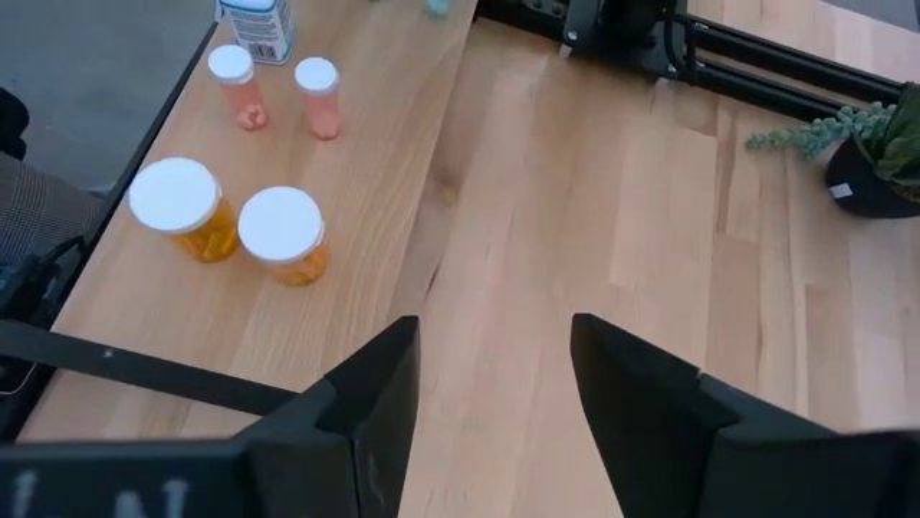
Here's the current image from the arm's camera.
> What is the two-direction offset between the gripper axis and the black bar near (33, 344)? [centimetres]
Left 16.2 cm, down 3.2 cm.
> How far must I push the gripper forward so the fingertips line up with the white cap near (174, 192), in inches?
5.9 in.
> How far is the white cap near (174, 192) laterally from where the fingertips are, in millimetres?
Left 166 mm.
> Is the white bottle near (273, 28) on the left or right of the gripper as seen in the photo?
Left.
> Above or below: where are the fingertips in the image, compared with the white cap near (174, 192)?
Below.
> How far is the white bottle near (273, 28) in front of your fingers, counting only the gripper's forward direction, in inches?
11.0 in.
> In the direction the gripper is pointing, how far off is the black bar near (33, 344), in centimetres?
4.4 cm.
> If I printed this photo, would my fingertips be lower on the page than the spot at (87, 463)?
No.
